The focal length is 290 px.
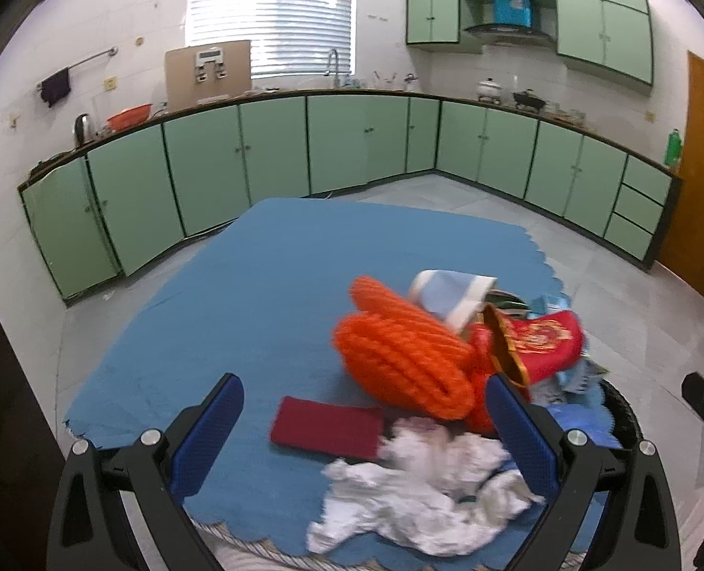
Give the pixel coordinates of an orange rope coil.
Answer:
(401, 355)

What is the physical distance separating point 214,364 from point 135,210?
1.401 metres

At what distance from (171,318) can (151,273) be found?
1.357 metres

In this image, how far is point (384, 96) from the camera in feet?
6.008

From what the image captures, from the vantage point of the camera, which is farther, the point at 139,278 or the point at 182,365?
the point at 139,278

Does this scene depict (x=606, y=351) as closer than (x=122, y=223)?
Yes

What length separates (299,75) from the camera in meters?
1.832

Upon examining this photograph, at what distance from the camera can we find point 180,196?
1.352 m

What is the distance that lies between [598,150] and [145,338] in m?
2.424

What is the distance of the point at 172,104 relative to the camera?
120.5 cm

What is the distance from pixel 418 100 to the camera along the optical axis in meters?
2.046

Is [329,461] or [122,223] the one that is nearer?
[329,461]

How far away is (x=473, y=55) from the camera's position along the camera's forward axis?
2.111 meters

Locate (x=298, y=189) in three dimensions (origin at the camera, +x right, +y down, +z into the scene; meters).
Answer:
(-0.353, -0.630, 1.832)

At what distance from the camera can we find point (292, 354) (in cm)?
27.9

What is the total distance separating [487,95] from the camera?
6.544 ft

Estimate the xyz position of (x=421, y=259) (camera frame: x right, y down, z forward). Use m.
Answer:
(0.099, -0.037, 0.408)

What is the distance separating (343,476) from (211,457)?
111mm

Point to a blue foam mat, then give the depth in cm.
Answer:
(248, 288), 36.5 cm
